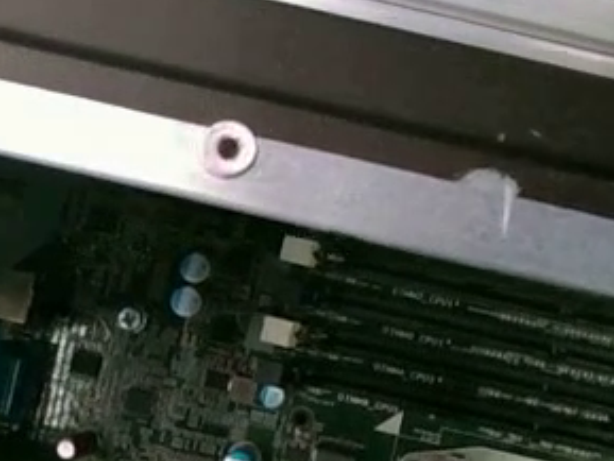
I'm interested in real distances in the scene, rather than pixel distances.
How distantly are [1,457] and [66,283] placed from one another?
0.151 ft

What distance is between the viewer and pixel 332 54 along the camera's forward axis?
0.07m

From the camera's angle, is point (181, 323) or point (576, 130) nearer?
point (576, 130)

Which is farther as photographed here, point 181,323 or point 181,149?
point 181,323

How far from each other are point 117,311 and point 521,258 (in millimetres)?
172

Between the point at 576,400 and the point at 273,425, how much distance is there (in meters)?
0.08

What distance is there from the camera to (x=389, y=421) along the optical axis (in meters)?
0.22

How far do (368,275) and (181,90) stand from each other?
0.15 metres

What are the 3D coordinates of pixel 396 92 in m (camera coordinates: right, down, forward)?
(0.008, -0.012, 0.072)

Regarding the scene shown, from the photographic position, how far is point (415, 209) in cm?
7.3

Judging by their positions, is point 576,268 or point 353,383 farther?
point 353,383

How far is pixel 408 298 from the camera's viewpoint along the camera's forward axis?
0.22 m

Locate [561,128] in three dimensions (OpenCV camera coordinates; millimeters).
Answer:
(22, -9, 70)

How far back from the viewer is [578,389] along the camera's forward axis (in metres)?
0.21

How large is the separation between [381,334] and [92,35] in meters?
0.16

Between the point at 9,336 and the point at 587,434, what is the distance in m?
0.15

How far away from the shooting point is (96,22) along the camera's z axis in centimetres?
7.5

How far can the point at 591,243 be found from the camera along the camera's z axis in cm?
7.1

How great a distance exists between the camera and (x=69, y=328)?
9.03 inches

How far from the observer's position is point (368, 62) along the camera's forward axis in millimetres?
72

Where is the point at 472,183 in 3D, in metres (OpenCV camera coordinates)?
(0.014, -0.004, 0.072)
